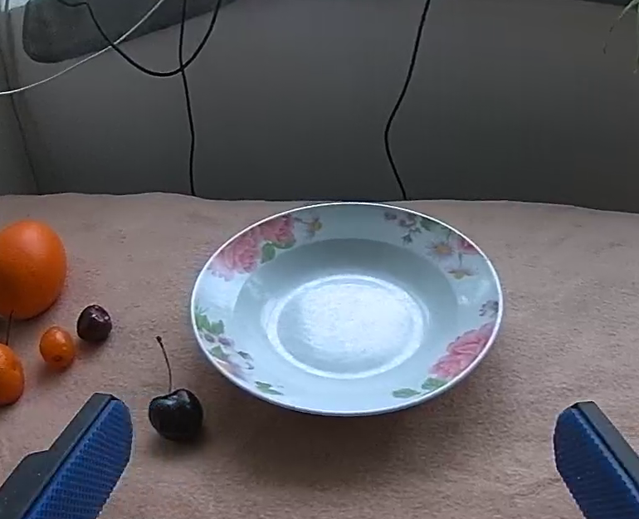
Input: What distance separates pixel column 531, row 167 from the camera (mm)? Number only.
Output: 534
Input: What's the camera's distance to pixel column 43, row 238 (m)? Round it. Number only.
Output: 0.33
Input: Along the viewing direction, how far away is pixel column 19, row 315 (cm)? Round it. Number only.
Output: 31
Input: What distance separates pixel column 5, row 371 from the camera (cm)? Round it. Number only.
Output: 26
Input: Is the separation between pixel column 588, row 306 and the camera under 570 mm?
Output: yes
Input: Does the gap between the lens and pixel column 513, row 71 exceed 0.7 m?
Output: no
